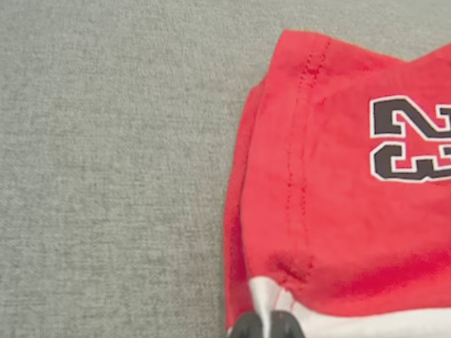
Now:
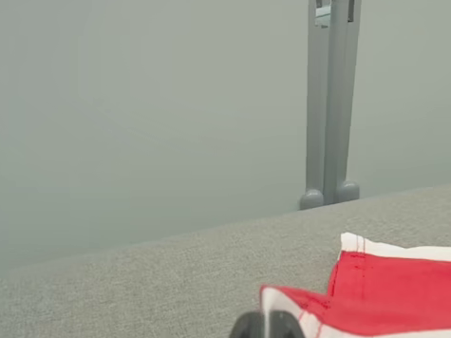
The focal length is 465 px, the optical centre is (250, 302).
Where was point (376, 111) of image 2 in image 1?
out of view
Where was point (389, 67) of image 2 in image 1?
out of view
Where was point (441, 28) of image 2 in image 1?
out of view
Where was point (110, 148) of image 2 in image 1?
out of view
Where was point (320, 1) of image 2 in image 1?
out of view
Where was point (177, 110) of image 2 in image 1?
out of view
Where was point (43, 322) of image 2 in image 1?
out of view
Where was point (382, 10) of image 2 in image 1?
out of view
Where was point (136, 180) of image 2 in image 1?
out of view
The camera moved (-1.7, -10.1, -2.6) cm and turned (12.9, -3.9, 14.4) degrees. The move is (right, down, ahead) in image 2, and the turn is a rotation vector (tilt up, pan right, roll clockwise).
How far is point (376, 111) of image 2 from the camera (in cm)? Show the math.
Same point in image 1: out of view, so can't triangulate
Depth by eye: about 68.0 cm
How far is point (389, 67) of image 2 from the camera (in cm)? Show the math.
Same point in image 1: out of view, so can't triangulate
Depth by eye: about 64.9 cm
